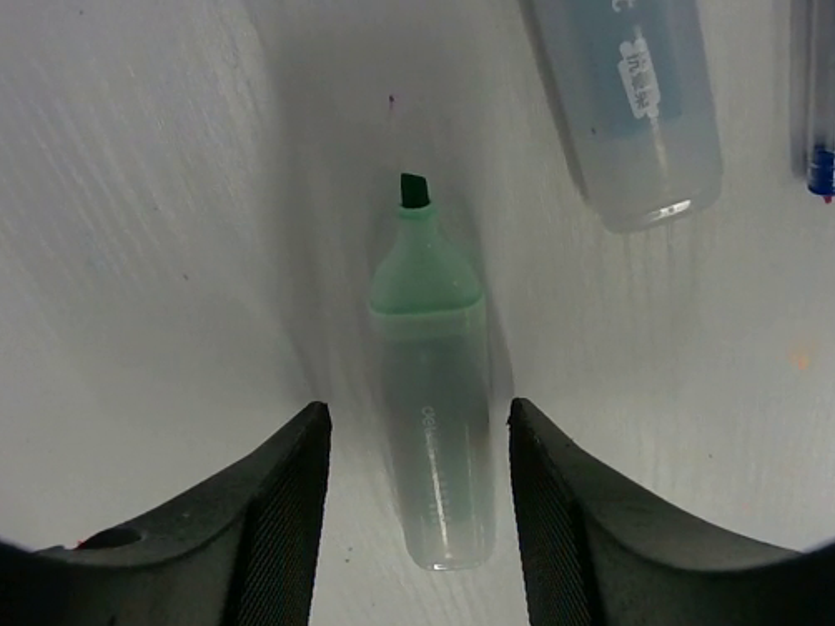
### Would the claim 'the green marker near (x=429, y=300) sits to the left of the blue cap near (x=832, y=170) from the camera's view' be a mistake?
no

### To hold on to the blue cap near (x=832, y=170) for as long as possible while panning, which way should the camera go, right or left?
right

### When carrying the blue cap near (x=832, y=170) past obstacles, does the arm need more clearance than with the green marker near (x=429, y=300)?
no

